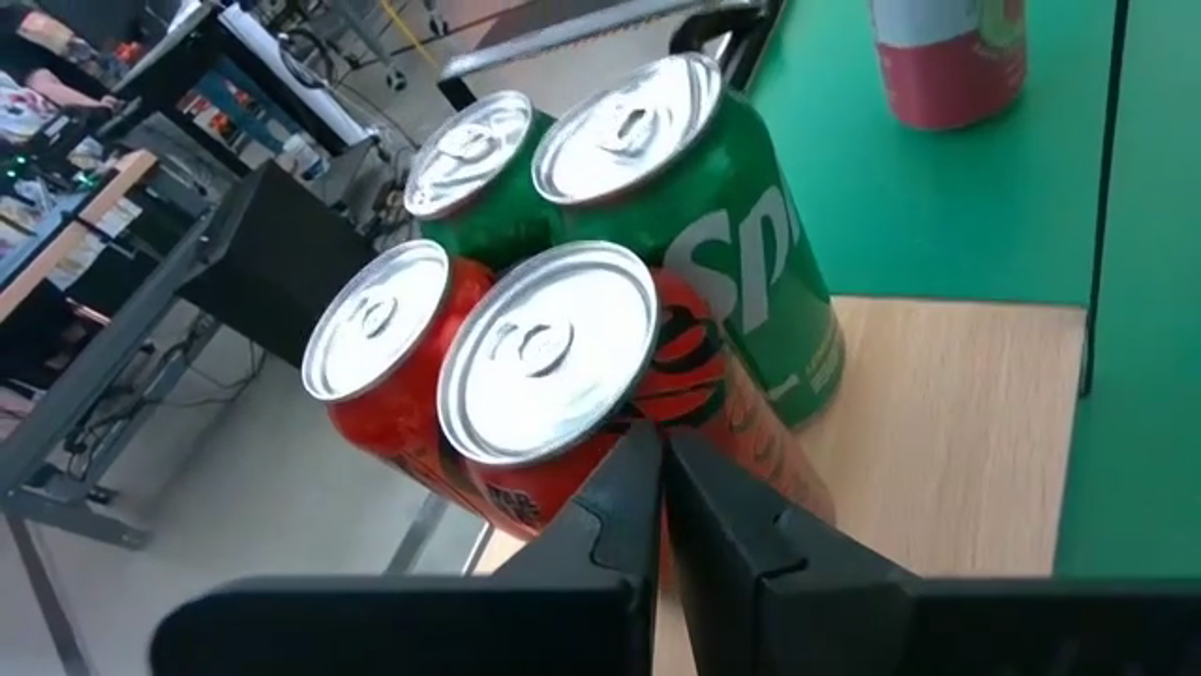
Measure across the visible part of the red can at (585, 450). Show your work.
True size: about 5.8 cm
Opposite edges: (499, 507), (733, 354)
Size in pixels = sqrt((733 - 499)^2 + (507 - 354)^2) = 280 px
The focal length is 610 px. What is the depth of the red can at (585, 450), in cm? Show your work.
Distance = focal length * true size / size in pixels = 610 * 5.8 / 280 = 12.6 cm
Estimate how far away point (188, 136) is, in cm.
261.2
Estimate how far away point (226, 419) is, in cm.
243.1
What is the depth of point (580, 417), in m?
0.108
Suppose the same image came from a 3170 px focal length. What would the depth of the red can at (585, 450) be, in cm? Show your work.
Distance = focal length * true size / size in pixels = 3170 * 5.8 / 280 = 65.7 cm
